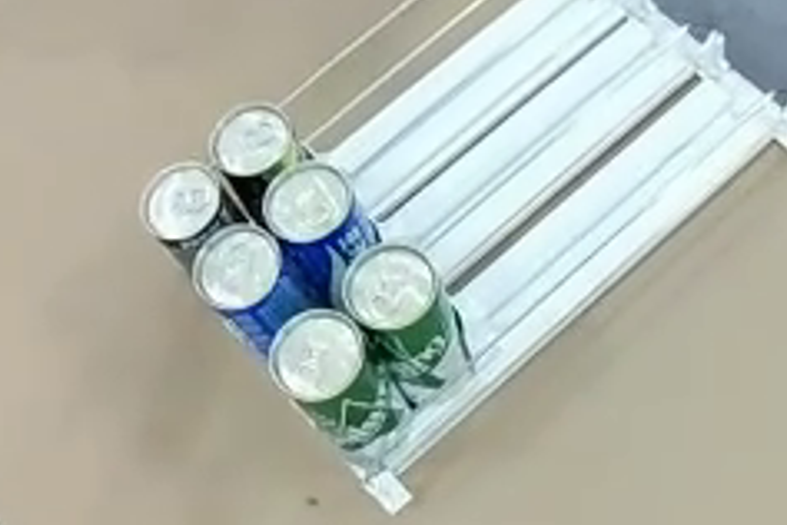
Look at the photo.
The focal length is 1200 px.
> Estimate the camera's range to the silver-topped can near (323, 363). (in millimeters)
Its depth is about 625 mm.
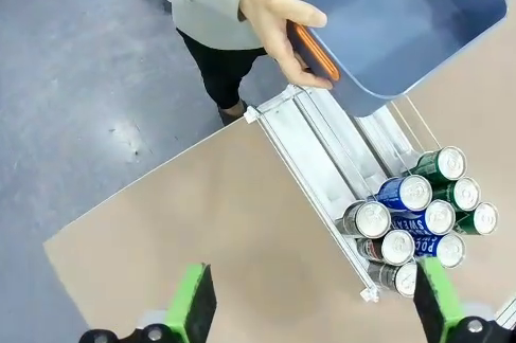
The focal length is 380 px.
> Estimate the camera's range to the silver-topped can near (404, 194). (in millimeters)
Its depth is about 523 mm.
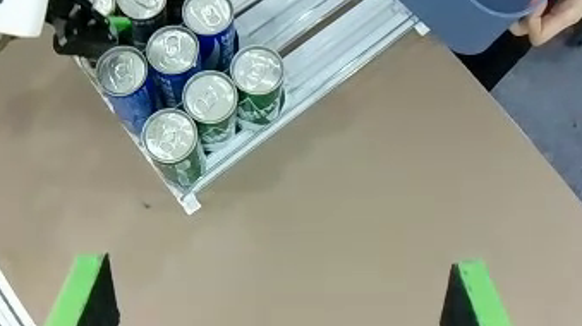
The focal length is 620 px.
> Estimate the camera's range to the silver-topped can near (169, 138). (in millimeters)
Its depth is about 564 mm.
